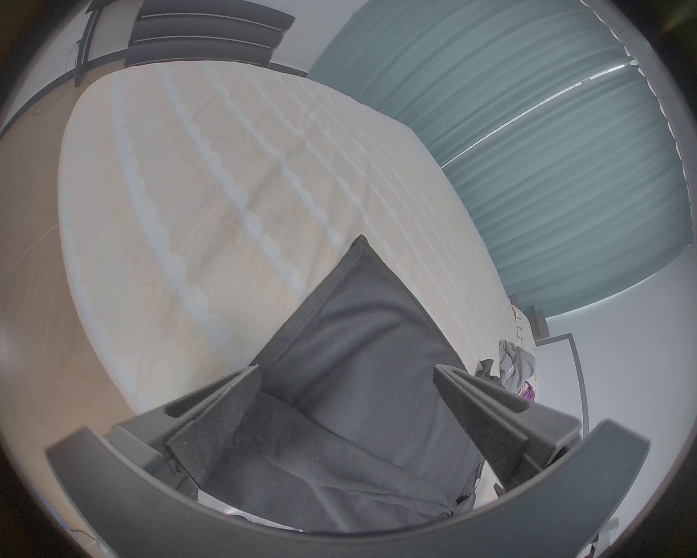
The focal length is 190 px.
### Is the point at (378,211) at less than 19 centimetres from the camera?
nope

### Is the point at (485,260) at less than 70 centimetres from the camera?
nope

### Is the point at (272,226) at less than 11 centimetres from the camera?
nope

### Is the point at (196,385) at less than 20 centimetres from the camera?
yep

